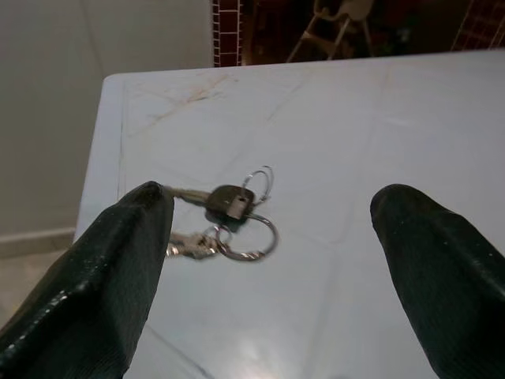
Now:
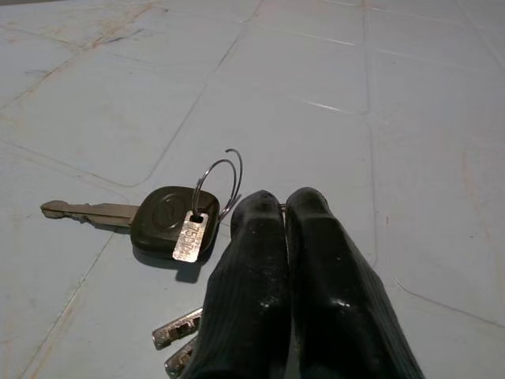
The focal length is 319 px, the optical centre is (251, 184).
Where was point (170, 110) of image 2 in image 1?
[232, 144]
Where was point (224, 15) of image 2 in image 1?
[276, 85]
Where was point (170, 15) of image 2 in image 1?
[238, 83]
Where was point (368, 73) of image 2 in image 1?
[373, 132]
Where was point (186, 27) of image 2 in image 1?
[248, 92]
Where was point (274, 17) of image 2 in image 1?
[313, 89]
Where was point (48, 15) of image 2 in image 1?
[160, 80]
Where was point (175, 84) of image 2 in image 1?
[237, 130]
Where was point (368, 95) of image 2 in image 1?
[368, 147]
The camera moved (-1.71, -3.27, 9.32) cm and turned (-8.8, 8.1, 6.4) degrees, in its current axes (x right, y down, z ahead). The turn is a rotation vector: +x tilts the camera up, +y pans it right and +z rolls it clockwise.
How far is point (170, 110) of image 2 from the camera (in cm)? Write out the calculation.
Same point in image 1: (232, 144)
Lens distortion: small
With the camera's turn undone = (232, 144) rotated by (8.8, -8.1, -6.4) degrees = (177, 97)
Parallax in y = 97 - 110 = -13 px
Pixels from centre = 97 - 184 = -87 px
Depth = (focal length × move down - pixels from centre × move ahead) / parallax = (319 × (-3.27) - (-87) × 9.32) / (-13) = (-1043.13 - (-810.84)) / (-13) = -232.29 / (-13) = 17.9 cm
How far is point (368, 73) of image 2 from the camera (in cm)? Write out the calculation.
Same point in image 1: (373, 132)
Lens distortion: small
With the camera's turn undone = (373, 132) rotated by (8.8, -8.1, -6.4) degrees = (318, 72)
Parallax in x = 318 - 368 = -50 px
Pixels from centre = 318 - 251 = 67 px
Depth = (focal length × move right - pixels from centre × move ahead) / parallax = (319 × (-1.71) - 67 × 9.32) / (-50) = (-545.49 - 624.44) / (-50) = -1169.93 / (-50) = 23.4 cm
